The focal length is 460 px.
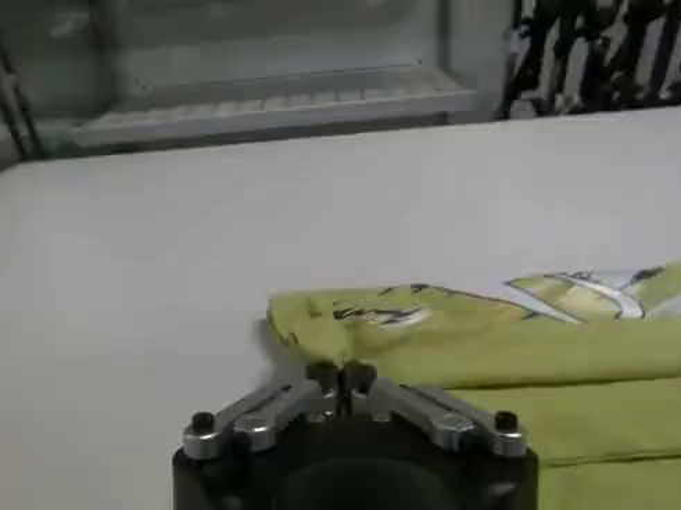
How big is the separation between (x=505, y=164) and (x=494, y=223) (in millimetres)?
133

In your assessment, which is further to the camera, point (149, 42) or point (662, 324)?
point (149, 42)

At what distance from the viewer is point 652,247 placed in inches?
12.39

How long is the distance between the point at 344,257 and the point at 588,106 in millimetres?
981

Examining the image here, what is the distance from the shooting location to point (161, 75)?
4.141 feet

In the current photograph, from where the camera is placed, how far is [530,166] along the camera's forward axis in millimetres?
456

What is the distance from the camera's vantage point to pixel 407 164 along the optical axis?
0.481 m

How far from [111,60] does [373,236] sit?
3.969 feet

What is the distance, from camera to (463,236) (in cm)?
34.4

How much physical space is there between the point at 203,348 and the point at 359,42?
121.3cm

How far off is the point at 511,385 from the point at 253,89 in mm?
1142

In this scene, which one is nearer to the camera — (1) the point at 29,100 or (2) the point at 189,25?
(1) the point at 29,100

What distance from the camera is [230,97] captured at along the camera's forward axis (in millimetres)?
1133

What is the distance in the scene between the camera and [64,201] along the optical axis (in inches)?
17.97

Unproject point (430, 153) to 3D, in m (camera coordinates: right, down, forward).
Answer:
(0.097, -0.111, 0.507)

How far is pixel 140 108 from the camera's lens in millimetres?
1107

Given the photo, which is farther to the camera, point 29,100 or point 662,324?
point 29,100

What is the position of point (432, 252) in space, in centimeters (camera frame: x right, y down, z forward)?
(6.3, -0.1, 32.5)

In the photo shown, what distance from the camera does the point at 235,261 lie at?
33.2 cm

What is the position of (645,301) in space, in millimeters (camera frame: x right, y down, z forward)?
(171, 26, 266)

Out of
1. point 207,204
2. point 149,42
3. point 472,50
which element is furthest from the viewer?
point 149,42

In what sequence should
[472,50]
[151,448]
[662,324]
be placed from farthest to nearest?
1. [472,50]
2. [662,324]
3. [151,448]

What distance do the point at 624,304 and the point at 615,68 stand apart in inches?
43.71
